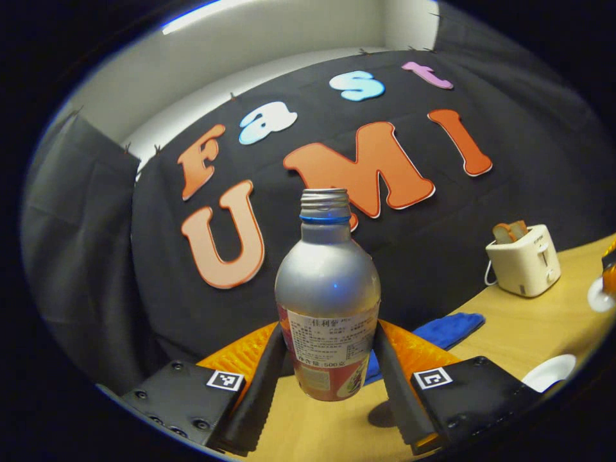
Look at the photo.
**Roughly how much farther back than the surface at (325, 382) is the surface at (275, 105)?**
Estimated 0.479 metres.

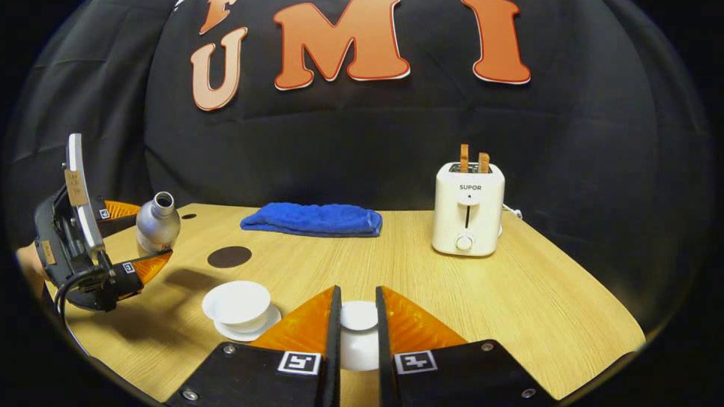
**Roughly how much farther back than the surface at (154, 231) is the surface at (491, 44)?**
Estimated 0.154 metres.

